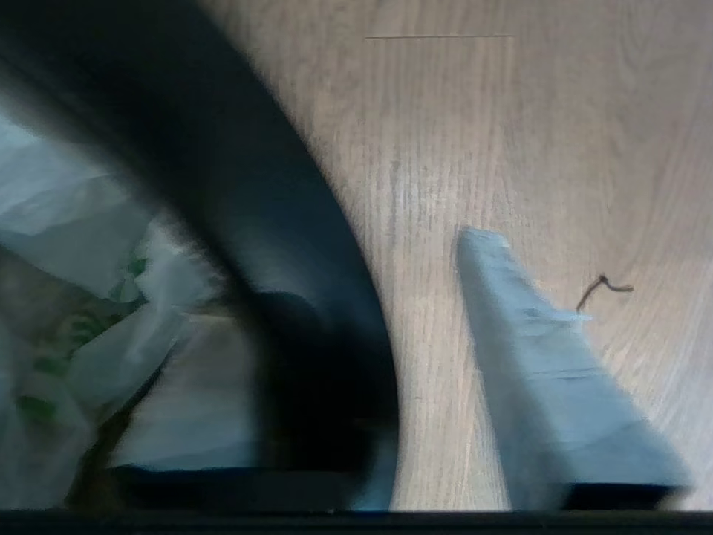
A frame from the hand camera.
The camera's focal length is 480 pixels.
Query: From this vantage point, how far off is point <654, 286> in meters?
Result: ~0.600m
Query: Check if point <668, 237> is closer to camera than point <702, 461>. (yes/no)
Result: yes
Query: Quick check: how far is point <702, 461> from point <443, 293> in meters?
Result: ~0.599m
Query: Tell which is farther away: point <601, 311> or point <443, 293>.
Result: point <601, 311>
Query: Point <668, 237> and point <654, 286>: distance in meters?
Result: ~0.064m
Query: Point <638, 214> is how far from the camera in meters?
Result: ~0.545m
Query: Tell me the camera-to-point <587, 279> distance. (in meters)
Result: ~0.558m
